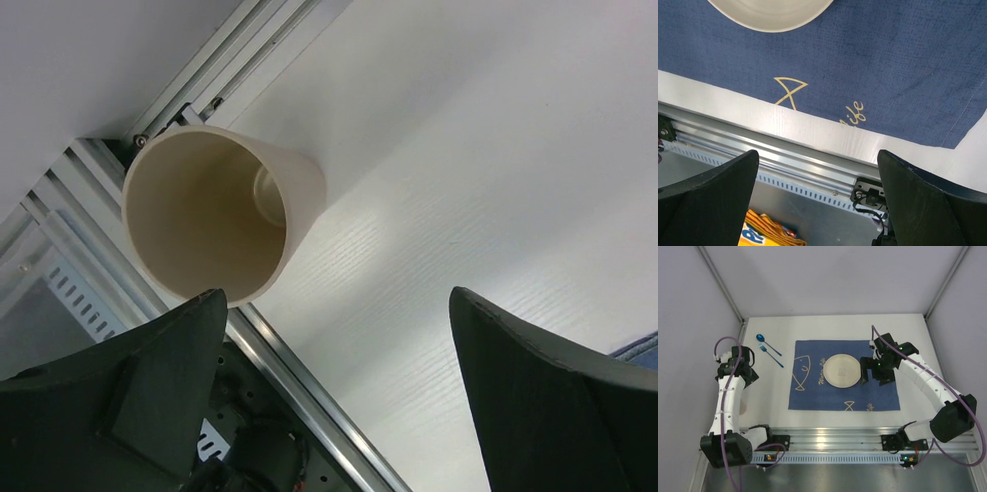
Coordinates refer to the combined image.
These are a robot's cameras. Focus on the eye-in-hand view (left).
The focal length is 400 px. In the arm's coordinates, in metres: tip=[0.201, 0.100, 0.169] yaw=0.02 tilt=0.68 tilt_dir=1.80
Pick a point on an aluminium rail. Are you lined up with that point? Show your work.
Aluminium rail: at (88, 180)
Going straight down, the gripper lands at: (375, 228)
Error right in the picture ≈ -0.246 m
Error up in the picture ≈ 0.037 m
Picture right, in the arm's axes = (cos(yaw), sin(yaw)) = (cos(0.02), sin(0.02)) = (1.000, 0.020)
Picture up, in the arm's axes = (-sin(yaw), cos(yaw)) = (-0.020, 1.000)
Move = error right × picture right + error up × picture up = -0.246 × (1.000, 0.020) + 0.037 × (-0.020, 1.000) = (-0.247, 0.032) m
Goal = tip + move = (0.201, 0.100) + (-0.247, 0.032) = (-0.046, 0.132) m
Length of the move = √((-0.247)² + 0.032²) = 0.249 m
Lined up (within 0.02 m)? 0.249 ≥ 0.02, so no
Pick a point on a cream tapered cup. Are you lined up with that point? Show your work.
Cream tapered cup: at (221, 212)
Going straight down, the gripper lands at: (375, 228)
Error right in the picture ≈ -0.097 m
Error up in the picture ≈ 0.018 m
Picture right, in the arm's axes = (cos(yaw), sin(yaw)) = (cos(0.02), sin(0.02)) = (1.000, 0.020)
Picture up, in the arm's axes = (-sin(yaw), cos(yaw)) = (-0.020, 1.000)
Move = error right × picture right + error up × picture up = -0.097 × (1.000, 0.020) + 0.018 × (-0.020, 1.000) = (-0.097, 0.016) m
Goal = tip + move = (0.201, 0.100) + (-0.097, 0.016) = (0.104, 0.116) m
Length of the move = √((-0.097)² + 0.016²) = 0.098 m
Lined up (within 0.02 m)? 0.098 ≥ 0.02, so no
